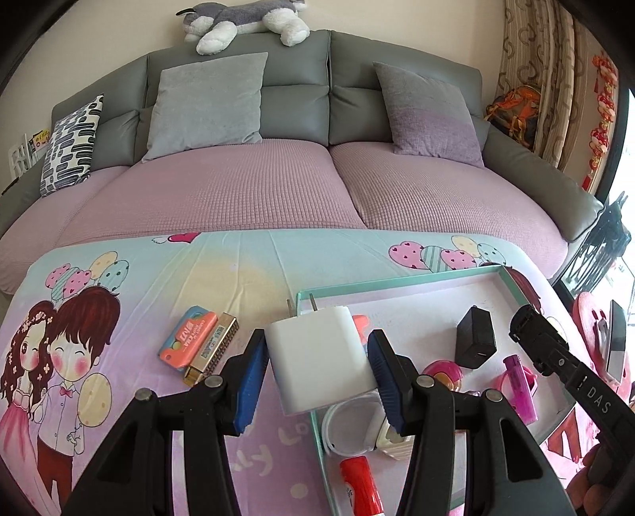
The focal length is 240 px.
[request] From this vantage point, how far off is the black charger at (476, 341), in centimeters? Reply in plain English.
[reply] The black charger at (476, 341) is at a depth of 18.5 cm.
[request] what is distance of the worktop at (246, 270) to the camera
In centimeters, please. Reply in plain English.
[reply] The camera sees the worktop at (246, 270) at a depth of 28.9 cm.
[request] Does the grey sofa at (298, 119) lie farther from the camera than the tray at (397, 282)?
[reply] Yes
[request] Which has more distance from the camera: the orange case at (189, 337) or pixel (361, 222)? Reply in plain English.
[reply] From the camera's viewpoint, the farther of pixel (361, 222) and the orange case at (189, 337) is pixel (361, 222).
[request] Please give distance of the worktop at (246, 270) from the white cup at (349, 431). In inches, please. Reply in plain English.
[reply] The segment joining the worktop at (246, 270) and the white cup at (349, 431) has a length of 8.3 in.
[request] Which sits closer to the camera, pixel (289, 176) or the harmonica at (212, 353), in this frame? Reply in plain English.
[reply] Of pixel (289, 176) and the harmonica at (212, 353), the shallower in depth is the harmonica at (212, 353).
